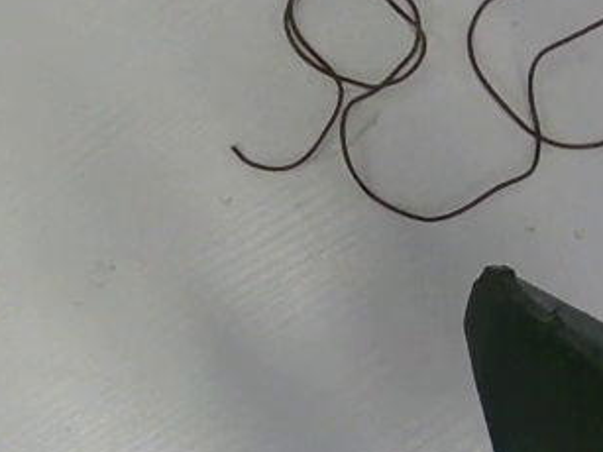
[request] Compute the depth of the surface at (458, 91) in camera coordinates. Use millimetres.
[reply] roughly 324 mm
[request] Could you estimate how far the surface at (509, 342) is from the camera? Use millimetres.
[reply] roughly 131 mm
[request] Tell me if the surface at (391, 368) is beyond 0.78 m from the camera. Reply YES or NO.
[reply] NO
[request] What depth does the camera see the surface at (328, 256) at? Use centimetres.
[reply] roughly 32.3 cm
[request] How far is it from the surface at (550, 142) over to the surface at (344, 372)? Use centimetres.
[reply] roughly 11.4 cm
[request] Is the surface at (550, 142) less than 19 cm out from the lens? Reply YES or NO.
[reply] NO
